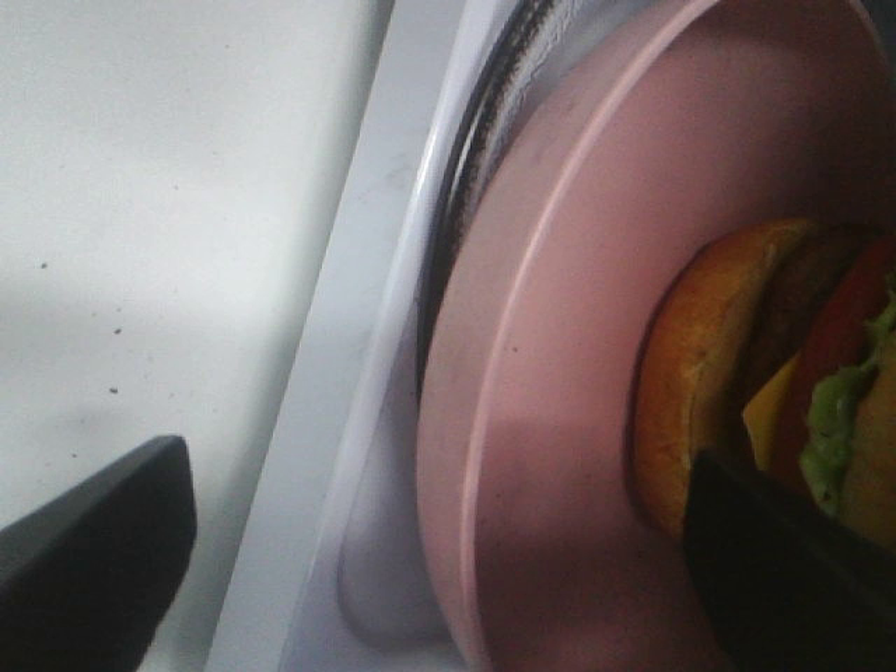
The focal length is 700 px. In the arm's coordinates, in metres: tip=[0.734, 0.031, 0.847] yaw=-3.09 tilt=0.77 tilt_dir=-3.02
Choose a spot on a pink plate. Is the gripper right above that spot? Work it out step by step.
Pink plate: at (574, 294)
Going straight down, the gripper lands at: (220, 364)
Error right in the image ≈ 0.074 m
Error up in the image ≈ 0.014 m
Image right, in the arm's axes = (cos(yaw), sin(yaw)) = (cos(-3.09), sin(-3.09)) = (-0.999, -0.052)
Image up, in the arm's axes = (-sin(yaw), cos(yaw)) = (0.052, -0.999)
Move = error right · image right + error up · image up = 0.074 · (-0.999, -0.052) + 0.014 · (0.052, -0.999) = (-0.073, -0.018) m
Goal = tip + move = (0.734, 0.031) + (-0.073, -0.018) = (0.661, 0.013) m
Length of the move = √((-0.073)² + (-0.018)²) = 0.075 m
Lined up (within 0.02 m)? 0.075 ≥ 0.02, so no
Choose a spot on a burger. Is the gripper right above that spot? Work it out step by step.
Burger: at (791, 357)
Going straight down, the gripper lands at: (220, 364)
Error right in the image ≈ 0.099 m
Error up in the image ≈ 0.004 m
Image right, in the arm's axes = (cos(yaw), sin(yaw)) = (cos(-3.09), sin(-3.09)) = (-0.999, -0.052)
Image up, in the arm's axes = (-sin(yaw), cos(yaw)) = (0.052, -0.999)
Move = error right · image right + error up · image up = 0.099 · (-0.999, -0.052) + 0.004 · (0.052, -0.999) = (-0.099, -0.009) m
Goal = tip + move = (0.734, 0.031) + (-0.099, -0.009) = (0.635, 0.022) m
Length of the move = √((-0.099)² + (-0.009)²) = 0.099 m
Lined up (within 0.02 m)? 0.099 ≥ 0.02, so no
